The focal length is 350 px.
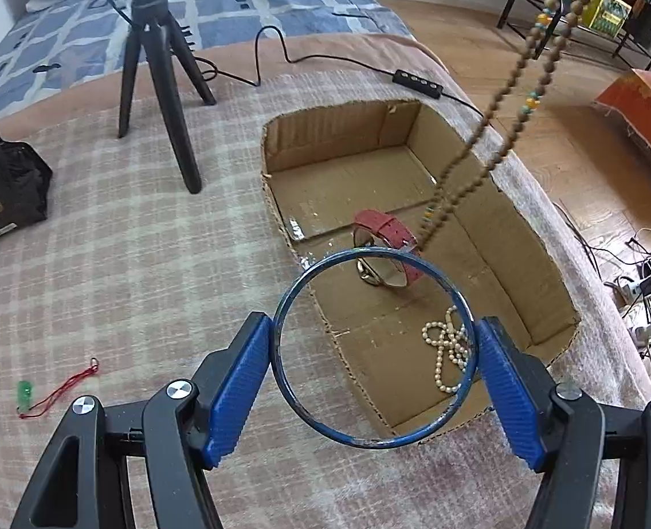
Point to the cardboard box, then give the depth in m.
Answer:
[553,280], 0.231 m

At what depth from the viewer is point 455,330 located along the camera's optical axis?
0.257m

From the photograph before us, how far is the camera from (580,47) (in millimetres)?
1530

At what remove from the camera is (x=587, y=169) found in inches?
35.65

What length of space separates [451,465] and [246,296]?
0.652ft

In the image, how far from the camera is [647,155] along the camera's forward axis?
965 mm

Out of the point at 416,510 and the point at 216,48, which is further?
the point at 216,48

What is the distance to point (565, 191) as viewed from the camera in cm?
83.8

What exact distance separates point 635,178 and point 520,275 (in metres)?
1.262

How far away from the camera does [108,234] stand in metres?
0.277

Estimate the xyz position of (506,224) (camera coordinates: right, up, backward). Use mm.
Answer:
(149, 31, -264)

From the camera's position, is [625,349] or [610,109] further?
[610,109]

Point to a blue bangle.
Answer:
(374, 350)

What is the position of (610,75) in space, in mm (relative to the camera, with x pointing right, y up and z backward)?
(1789, 1174, -1449)

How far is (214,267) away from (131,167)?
0.152 m

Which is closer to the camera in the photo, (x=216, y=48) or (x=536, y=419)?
(x=536, y=419)

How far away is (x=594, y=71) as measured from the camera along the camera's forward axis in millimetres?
1398

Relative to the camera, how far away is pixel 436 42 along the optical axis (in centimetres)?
117.2

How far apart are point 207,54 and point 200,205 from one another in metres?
0.267
